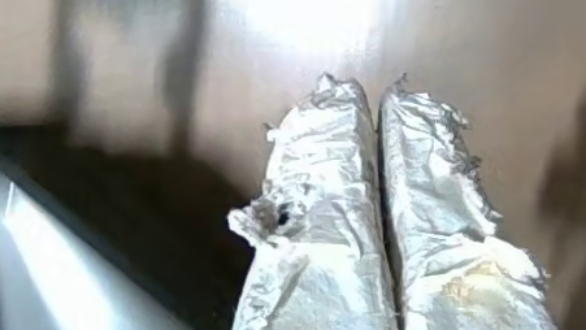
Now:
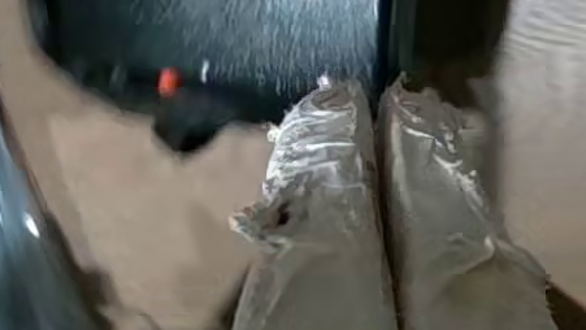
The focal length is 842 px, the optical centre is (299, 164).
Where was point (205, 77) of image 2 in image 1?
out of view
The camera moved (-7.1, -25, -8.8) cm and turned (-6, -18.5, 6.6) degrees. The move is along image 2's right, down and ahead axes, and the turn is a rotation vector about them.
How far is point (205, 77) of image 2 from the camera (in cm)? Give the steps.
Match in image 1: out of view, so can't triangulate
Depth by eye ~ 60.0 cm
